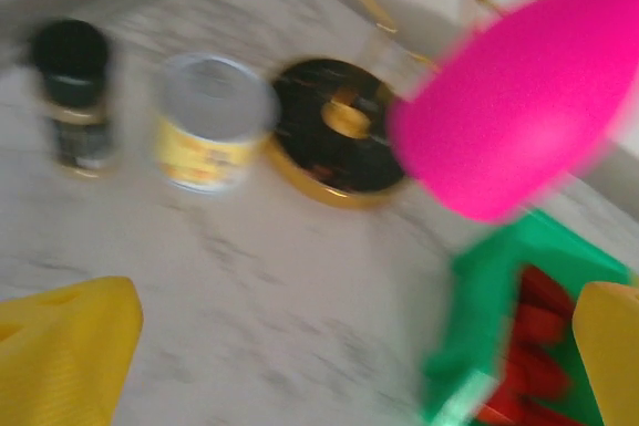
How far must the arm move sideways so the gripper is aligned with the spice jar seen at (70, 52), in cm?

13.9cm left or so.

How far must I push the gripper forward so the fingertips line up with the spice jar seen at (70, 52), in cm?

13.6cm from the fingertips.

